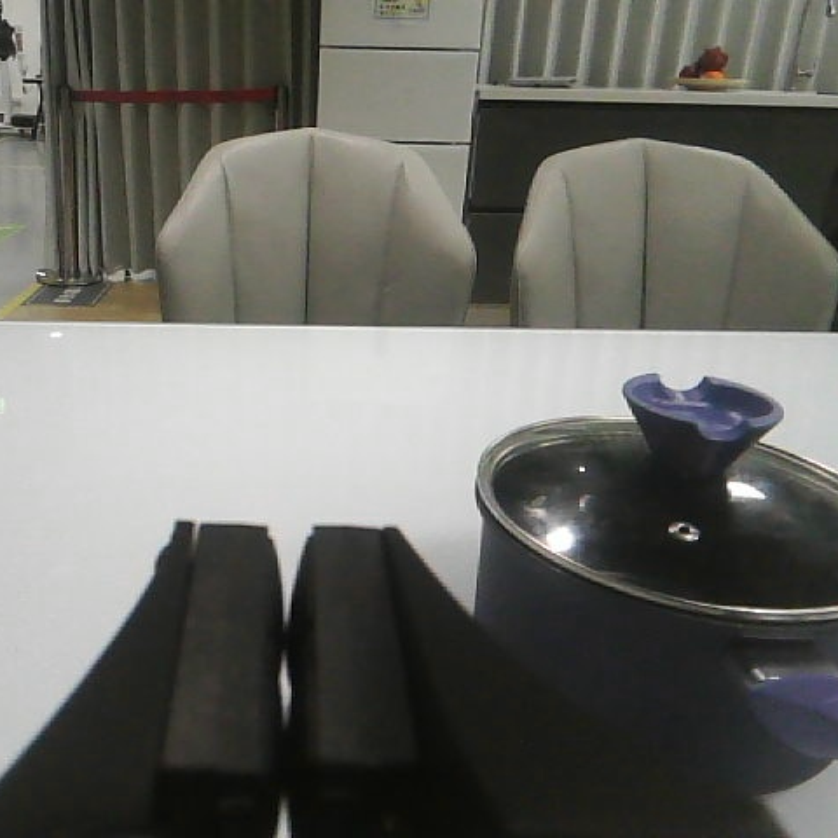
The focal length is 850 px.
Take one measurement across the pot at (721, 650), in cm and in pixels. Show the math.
True size ≈ 14.5 cm
Edge pixels: (665, 386), (665, 753)
Size in pixels = 753 - 386 = 367 px
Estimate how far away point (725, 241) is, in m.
1.324
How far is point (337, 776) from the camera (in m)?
0.077
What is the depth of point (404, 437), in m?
0.653
